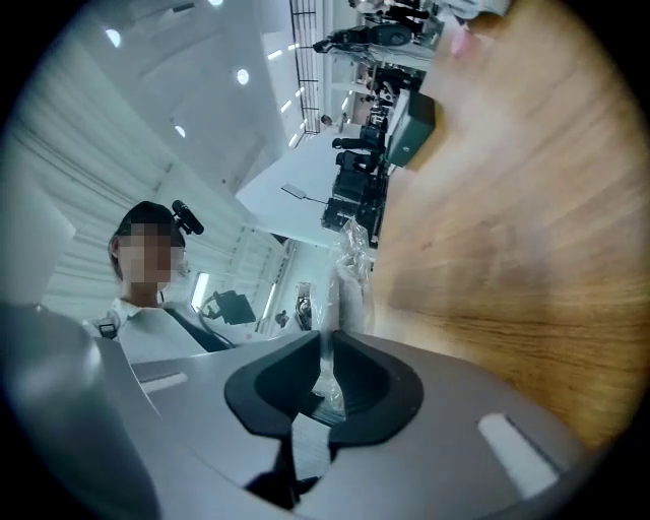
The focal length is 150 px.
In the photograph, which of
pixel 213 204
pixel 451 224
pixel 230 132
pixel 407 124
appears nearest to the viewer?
pixel 451 224

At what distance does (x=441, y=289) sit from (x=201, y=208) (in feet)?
8.468

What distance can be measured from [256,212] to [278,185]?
0.921 m

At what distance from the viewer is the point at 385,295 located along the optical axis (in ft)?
1.440

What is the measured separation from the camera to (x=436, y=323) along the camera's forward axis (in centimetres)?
19.7

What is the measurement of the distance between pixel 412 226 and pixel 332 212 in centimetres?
232.8

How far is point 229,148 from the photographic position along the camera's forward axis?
4.493 metres

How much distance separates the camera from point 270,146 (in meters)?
6.544

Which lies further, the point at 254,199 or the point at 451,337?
the point at 254,199

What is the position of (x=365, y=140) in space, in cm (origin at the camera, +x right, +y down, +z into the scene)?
(56.9, -177.7, 202.2)

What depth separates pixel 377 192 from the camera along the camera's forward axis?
1142mm

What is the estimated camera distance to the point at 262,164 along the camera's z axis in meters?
6.547

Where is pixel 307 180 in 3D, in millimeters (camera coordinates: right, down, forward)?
(-465, -1652, 3164)

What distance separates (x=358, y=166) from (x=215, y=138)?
16.258 ft

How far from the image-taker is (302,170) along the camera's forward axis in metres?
3.345

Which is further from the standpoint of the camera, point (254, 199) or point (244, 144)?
point (244, 144)

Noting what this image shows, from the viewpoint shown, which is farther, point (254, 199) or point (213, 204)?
point (254, 199)

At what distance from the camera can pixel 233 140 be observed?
4.478m

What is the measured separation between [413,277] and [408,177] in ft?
1.191

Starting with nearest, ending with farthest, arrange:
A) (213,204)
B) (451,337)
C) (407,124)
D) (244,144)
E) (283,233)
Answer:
(451,337)
(407,124)
(213,204)
(283,233)
(244,144)

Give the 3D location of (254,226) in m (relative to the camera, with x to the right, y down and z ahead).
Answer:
(-1.336, -0.511, 2.591)

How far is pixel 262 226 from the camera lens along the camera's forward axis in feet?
8.243

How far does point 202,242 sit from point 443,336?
271.5 cm
